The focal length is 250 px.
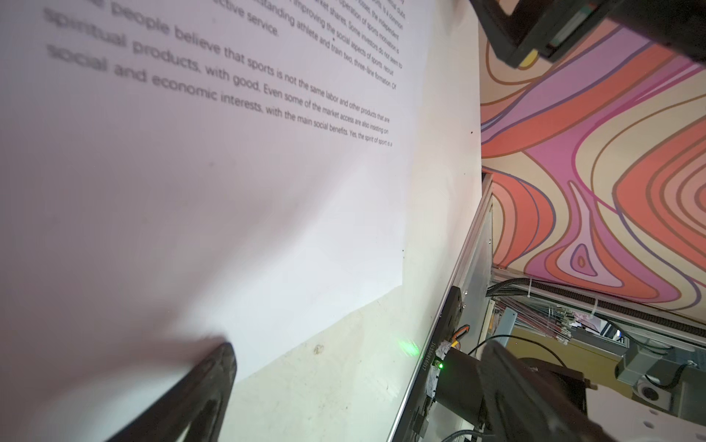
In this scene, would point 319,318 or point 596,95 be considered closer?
point 319,318

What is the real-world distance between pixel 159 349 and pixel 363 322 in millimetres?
121

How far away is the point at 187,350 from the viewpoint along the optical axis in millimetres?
85

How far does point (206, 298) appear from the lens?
8.7 centimetres

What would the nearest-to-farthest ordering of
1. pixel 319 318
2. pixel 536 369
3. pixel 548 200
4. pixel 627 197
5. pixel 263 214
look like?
1. pixel 263 214
2. pixel 319 318
3. pixel 536 369
4. pixel 627 197
5. pixel 548 200

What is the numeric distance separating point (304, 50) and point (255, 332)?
0.11 m

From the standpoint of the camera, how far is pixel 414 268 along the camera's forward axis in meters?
0.23

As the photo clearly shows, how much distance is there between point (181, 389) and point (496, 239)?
60.1 centimetres

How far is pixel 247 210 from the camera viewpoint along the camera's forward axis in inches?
3.66

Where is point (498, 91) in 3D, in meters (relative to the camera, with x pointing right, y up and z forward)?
(0.200, 0.164, 0.344)

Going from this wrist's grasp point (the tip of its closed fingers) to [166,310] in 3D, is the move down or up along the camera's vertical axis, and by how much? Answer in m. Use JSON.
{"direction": "up", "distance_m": 0.023}

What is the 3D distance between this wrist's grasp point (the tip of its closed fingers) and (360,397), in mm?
123

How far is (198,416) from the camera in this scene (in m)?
0.08

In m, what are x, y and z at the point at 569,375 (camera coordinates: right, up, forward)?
(0.207, -0.142, 0.237)

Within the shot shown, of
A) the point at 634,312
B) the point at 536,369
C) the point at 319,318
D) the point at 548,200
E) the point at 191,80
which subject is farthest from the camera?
the point at 634,312

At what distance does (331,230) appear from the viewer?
13.1cm

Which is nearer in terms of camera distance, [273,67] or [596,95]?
[273,67]

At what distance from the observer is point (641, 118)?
28.1 centimetres

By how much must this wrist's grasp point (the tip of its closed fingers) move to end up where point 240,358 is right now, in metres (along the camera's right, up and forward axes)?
(-0.046, -0.004, 0.007)

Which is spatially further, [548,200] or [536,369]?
[548,200]

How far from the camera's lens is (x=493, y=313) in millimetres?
662

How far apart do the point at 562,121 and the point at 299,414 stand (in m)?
0.42

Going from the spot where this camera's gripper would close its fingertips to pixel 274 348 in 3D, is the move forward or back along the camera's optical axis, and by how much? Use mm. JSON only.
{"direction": "forward", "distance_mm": 20}

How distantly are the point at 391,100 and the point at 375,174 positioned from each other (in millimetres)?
44

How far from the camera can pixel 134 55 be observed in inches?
2.45

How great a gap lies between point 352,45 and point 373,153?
2.08 inches

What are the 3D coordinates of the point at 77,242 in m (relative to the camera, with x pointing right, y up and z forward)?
(-0.068, -0.006, 0.060)
